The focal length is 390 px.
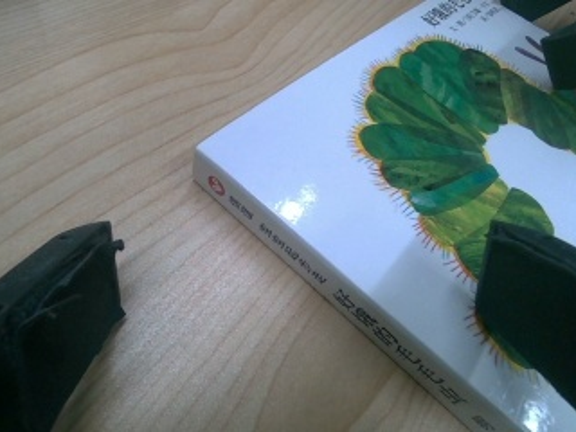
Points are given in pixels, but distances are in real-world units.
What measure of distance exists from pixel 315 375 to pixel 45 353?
0.06m

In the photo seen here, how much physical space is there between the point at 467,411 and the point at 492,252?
0.139 ft

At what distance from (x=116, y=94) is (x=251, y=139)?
0.06 m

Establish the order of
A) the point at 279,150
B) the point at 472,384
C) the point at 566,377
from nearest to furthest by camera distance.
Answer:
the point at 566,377, the point at 472,384, the point at 279,150

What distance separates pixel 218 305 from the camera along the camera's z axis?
103 millimetres

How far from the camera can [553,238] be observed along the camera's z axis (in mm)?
80

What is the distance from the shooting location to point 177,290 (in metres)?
0.10

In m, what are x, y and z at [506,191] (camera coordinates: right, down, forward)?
(0.069, -0.008, 0.129)

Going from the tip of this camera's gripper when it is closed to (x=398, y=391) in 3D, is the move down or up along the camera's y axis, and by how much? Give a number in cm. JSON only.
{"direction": "down", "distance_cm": 3.8}

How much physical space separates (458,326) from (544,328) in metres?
0.03

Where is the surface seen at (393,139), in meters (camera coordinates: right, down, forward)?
(0.033, -0.025, 0.128)

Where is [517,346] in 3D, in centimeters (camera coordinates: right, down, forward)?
(4.6, 2.6, 8.2)

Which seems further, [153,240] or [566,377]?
[153,240]

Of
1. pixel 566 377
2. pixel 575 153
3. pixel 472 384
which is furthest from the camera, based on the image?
pixel 575 153

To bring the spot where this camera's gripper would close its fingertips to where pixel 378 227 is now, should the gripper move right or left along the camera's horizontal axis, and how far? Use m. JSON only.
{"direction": "right", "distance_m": 0.024}

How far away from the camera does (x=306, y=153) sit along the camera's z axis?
11.6 cm

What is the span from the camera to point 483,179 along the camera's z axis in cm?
12.9

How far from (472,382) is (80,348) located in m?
0.09

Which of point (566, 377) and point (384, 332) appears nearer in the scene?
point (566, 377)

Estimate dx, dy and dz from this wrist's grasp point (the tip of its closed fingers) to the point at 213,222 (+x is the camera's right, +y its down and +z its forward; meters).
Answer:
(-0.023, -0.006, 0.001)

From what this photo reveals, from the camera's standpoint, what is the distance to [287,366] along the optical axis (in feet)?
0.33

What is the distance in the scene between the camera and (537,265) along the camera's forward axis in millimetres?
75

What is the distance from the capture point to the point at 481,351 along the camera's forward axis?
3.85 inches

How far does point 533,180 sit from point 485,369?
2.78 inches

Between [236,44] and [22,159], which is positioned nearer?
[22,159]

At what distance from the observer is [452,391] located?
0.10 metres

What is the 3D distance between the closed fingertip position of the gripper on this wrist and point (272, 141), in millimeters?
30
